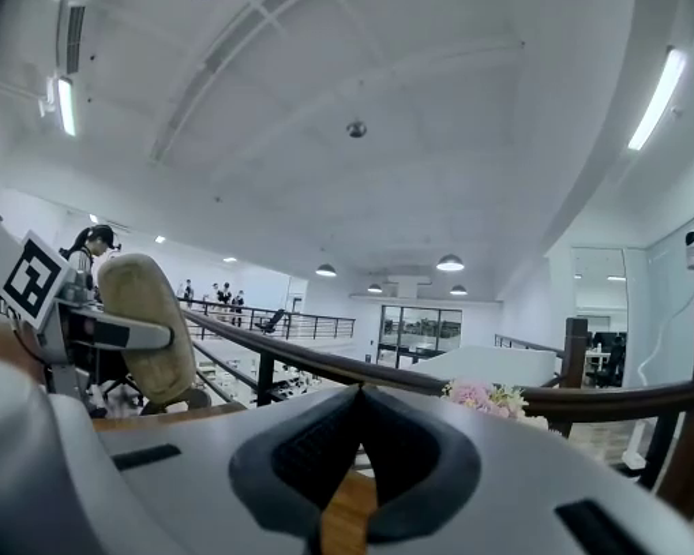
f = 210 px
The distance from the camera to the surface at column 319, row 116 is two hundred twenty-four centimetres.
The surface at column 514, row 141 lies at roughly one hundred eighty-seven centimetres from the camera.
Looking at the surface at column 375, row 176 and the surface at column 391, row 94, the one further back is the surface at column 375, row 176.
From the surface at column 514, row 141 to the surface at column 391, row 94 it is one hundred sixty-five centimetres.
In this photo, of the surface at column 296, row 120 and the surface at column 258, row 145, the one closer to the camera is the surface at column 296, row 120.
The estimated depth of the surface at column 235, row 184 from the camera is three hundred fifty-nine centimetres.
